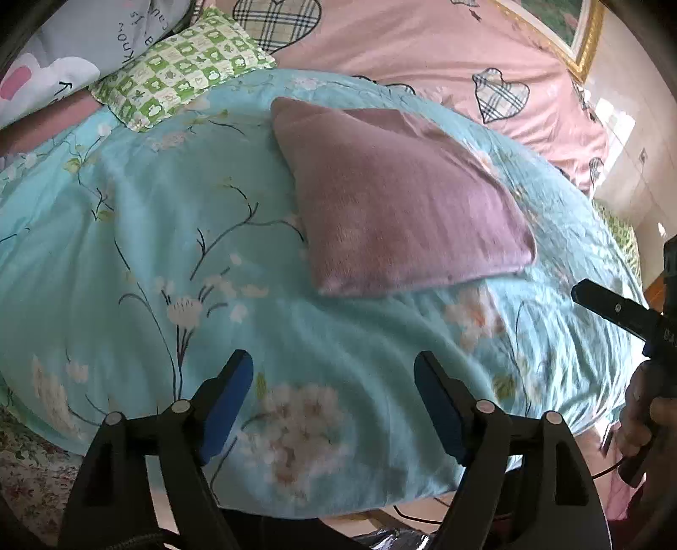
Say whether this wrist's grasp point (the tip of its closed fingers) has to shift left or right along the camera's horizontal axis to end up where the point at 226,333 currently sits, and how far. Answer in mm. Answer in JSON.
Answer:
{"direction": "left", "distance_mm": 64}

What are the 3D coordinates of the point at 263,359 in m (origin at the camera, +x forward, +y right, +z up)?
(0.141, -0.041, -0.044)

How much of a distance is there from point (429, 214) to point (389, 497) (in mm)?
197

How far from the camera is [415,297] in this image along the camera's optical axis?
0.190 metres

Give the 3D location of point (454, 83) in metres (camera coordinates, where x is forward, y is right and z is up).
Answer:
(0.483, 0.320, 0.531)

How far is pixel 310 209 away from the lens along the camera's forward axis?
17.5 cm

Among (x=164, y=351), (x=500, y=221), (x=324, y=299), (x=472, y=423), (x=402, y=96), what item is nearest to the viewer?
(x=472, y=423)

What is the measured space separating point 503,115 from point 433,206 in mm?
711

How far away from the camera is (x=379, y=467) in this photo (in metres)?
0.123

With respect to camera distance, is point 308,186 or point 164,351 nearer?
point 164,351

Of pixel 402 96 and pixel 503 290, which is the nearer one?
pixel 503 290

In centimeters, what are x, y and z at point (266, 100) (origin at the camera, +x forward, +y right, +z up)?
(36.8, -12.1, 32.2)

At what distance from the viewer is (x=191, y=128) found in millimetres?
291

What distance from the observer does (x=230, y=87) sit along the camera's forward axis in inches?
14.64

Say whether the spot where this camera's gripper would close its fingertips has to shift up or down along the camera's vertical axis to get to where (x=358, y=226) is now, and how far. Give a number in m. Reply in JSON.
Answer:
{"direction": "up", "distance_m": 0.070}

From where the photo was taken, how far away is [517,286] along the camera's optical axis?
228mm

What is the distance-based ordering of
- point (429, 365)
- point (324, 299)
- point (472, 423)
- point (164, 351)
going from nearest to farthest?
point (472, 423) → point (429, 365) → point (164, 351) → point (324, 299)

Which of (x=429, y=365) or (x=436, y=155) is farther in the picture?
(x=436, y=155)

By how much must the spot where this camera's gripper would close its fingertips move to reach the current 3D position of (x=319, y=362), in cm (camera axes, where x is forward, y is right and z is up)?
(1.7, -0.8, -1.2)

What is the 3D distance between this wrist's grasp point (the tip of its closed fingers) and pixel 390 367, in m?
0.045

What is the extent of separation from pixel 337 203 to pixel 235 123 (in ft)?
0.917

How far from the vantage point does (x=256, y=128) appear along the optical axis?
0.311 meters

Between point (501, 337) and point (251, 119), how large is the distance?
42.8 cm

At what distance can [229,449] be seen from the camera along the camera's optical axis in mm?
115

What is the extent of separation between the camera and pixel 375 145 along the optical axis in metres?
0.204

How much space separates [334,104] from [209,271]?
403 millimetres

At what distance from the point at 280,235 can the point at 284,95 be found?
365mm
